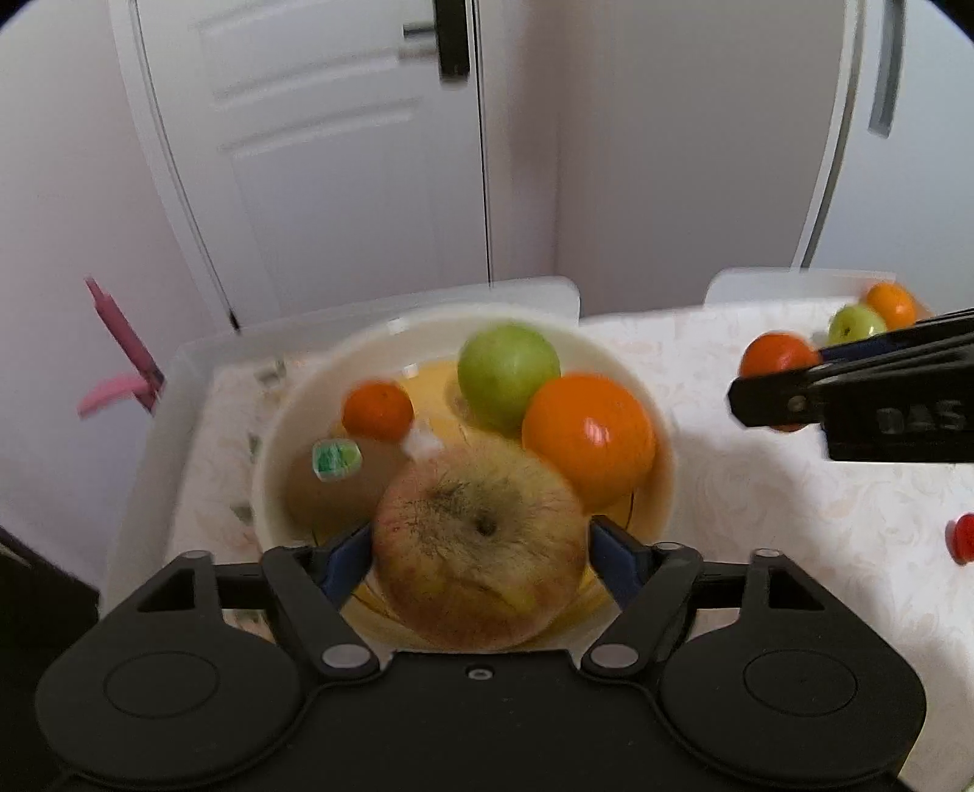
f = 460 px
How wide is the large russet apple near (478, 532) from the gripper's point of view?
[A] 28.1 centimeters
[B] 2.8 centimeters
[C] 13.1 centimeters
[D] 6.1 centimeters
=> [D] 6.1 centimeters
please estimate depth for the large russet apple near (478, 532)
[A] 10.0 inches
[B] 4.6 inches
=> [B] 4.6 inches
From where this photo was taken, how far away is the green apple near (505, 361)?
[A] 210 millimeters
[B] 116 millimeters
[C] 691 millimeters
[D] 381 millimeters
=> [A] 210 millimeters
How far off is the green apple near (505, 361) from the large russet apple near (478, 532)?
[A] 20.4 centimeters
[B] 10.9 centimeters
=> [B] 10.9 centimeters
